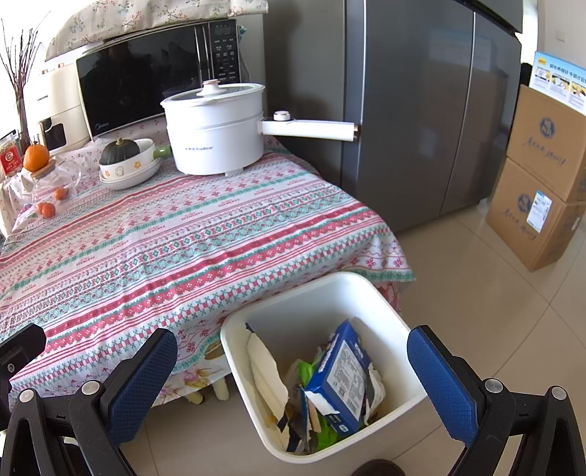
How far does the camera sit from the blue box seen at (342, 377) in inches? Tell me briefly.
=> 11.9 in from the camera.
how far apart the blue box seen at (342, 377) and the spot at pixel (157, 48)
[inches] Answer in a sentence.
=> My estimate is 31.9 in.
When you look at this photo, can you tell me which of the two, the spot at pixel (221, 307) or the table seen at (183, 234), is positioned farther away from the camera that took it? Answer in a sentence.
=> That's the table seen at (183, 234).
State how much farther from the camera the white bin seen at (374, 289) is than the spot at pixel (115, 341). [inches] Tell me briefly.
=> Just about 4.6 in.
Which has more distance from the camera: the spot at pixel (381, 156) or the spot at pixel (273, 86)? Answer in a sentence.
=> The spot at pixel (273, 86) is more distant.
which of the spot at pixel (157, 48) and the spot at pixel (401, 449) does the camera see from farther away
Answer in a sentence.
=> The spot at pixel (157, 48) is the farther one.
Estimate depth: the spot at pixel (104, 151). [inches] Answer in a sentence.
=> Its depth is about 18.8 in.
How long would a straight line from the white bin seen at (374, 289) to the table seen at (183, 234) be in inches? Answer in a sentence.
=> I get 12.0 in.
